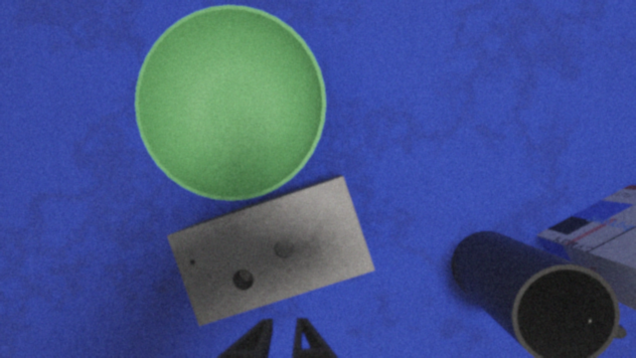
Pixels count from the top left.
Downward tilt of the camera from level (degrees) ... 86
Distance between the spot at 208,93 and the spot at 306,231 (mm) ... 165
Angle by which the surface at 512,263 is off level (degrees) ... 90
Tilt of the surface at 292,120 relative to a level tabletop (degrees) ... 32
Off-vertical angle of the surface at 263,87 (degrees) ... 88
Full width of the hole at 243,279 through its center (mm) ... 17
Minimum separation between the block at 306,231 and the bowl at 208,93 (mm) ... 6
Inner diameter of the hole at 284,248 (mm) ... 16
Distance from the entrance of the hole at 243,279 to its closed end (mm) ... 20
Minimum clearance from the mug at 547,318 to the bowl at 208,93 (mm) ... 163
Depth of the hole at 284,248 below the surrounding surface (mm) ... 4
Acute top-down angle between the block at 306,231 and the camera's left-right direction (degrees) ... 19
